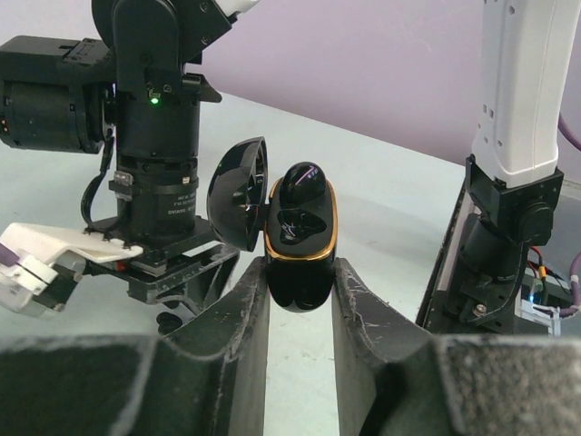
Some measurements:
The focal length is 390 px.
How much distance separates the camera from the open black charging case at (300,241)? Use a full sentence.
The open black charging case at (300,241) is at a depth of 4.6 inches.
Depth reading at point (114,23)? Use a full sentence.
Along the camera's viewing axis, point (114,23) is 8.7 inches out.
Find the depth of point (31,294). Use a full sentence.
The camera sees point (31,294) at a depth of 8.4 inches.
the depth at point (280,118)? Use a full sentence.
The distance from the camera to point (280,118) is 29.6 inches.
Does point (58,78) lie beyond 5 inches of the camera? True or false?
true
